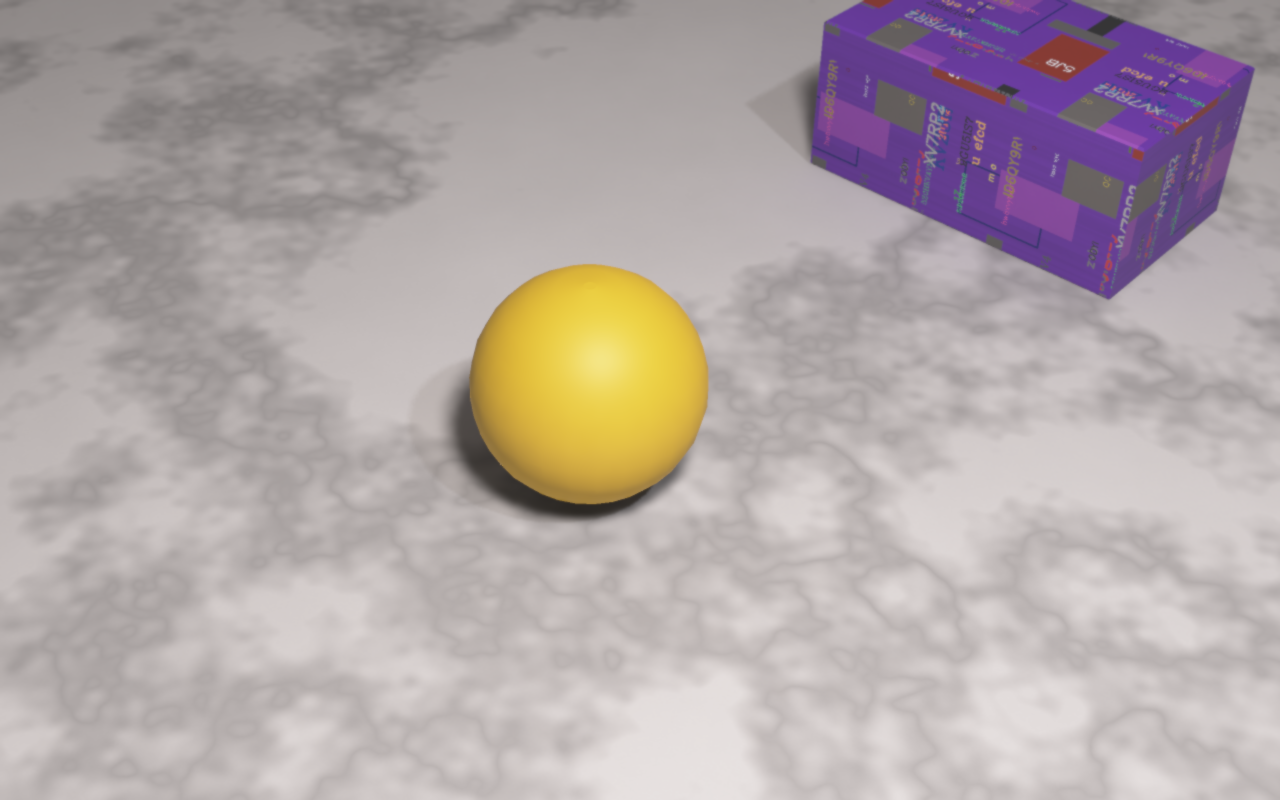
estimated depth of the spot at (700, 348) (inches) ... 19.0
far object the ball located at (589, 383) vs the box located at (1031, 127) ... box
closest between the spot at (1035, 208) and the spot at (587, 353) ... spot at (587, 353)
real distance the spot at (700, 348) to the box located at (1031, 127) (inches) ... 6.4
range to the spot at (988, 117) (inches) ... 23.0
